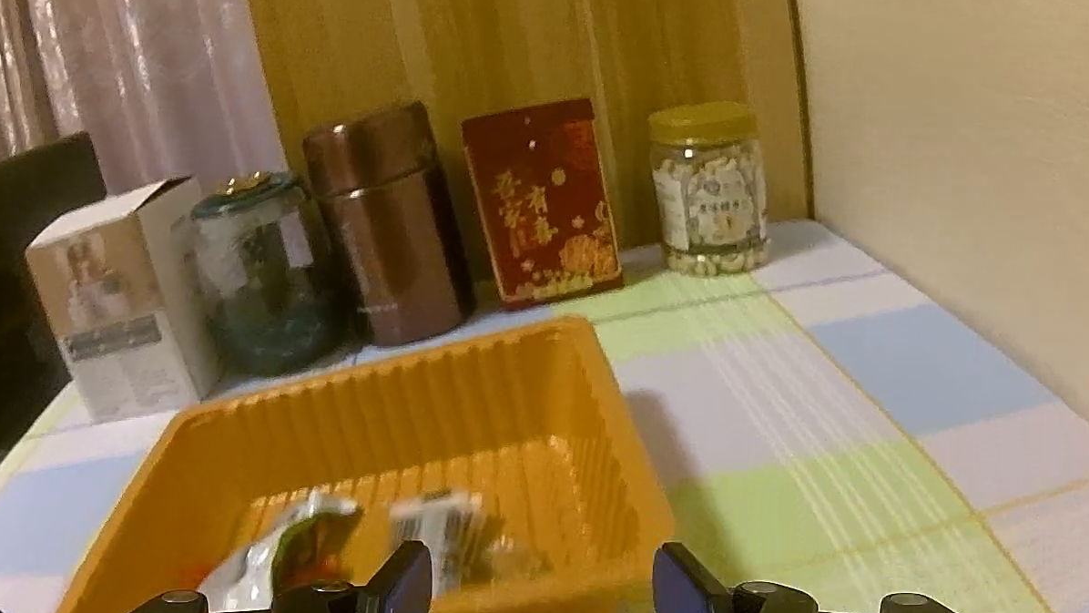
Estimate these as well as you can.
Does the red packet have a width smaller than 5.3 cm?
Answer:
no
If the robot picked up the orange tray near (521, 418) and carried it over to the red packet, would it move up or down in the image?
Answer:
up
